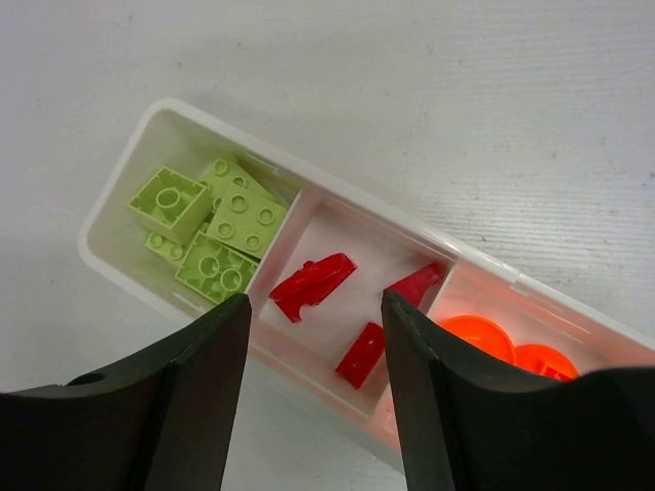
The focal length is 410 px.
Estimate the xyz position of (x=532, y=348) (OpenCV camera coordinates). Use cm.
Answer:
(10.9, 5.3, 21.5)

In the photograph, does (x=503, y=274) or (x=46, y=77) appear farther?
(x=46, y=77)

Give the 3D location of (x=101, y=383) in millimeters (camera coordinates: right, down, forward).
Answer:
(-40, 23, 70)

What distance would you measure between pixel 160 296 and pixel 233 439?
4.27 inches

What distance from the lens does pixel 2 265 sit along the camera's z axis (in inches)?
11.61

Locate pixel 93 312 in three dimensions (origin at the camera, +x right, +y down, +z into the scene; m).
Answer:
(-0.162, 0.044, 0.276)

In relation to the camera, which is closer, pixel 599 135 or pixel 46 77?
pixel 599 135

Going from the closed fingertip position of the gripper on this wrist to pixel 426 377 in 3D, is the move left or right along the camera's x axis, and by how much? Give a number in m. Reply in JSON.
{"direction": "right", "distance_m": 0.025}

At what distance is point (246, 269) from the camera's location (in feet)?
0.758

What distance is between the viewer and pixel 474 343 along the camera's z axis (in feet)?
0.676

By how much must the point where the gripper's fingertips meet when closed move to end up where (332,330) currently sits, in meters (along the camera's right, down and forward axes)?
(0.007, 0.029, 0.090)

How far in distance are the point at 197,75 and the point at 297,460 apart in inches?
10.26

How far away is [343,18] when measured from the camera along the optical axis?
263 mm

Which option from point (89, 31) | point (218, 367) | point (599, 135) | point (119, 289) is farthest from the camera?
point (89, 31)

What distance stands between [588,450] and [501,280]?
14.9cm

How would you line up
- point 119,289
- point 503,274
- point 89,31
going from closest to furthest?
point 503,274 < point 119,289 < point 89,31

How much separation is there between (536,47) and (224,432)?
10.25 inches

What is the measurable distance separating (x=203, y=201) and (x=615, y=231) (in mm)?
227

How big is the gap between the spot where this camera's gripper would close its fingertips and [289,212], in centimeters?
7.5

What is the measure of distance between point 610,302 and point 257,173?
20.7 cm

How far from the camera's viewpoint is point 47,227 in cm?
29.1

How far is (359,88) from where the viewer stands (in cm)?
25.5

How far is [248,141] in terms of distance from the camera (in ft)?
0.651

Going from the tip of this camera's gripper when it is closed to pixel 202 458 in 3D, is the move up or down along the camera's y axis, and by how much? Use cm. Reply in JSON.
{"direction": "down", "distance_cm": 3.0}

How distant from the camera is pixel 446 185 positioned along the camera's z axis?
23.9 centimetres

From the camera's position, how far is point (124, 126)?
287 millimetres

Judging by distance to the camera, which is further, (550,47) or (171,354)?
(550,47)
